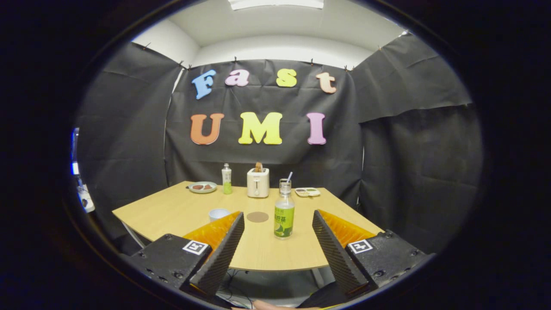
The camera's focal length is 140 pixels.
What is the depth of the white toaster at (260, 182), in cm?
80.2
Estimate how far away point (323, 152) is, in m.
1.10
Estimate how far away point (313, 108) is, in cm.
111.0
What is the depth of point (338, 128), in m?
1.11
